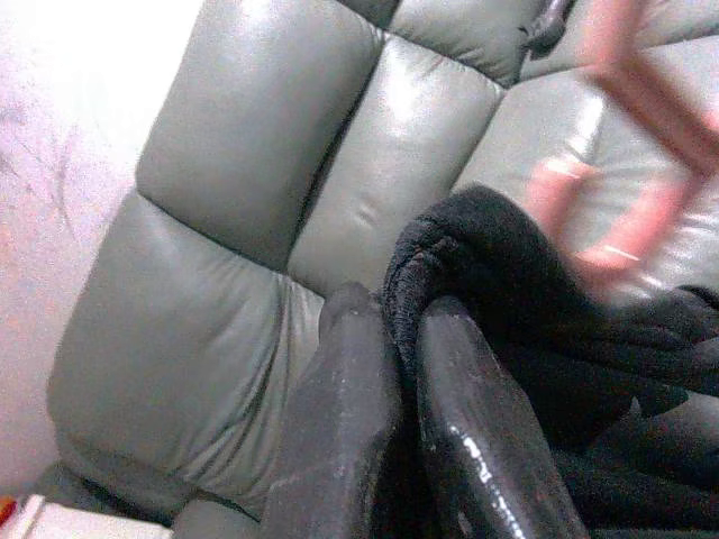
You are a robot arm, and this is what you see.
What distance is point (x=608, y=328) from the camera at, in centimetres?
9.9 centimetres or so.

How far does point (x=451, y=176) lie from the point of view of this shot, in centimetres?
I'd estimate 82.5 centimetres.

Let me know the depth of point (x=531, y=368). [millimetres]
It's roughly 96 millimetres from the lens.

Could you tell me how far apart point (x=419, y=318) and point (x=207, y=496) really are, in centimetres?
Somewhere around 106.3 centimetres.

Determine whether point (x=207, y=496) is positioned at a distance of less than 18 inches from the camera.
no

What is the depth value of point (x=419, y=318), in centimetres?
It's 7.3 centimetres away.

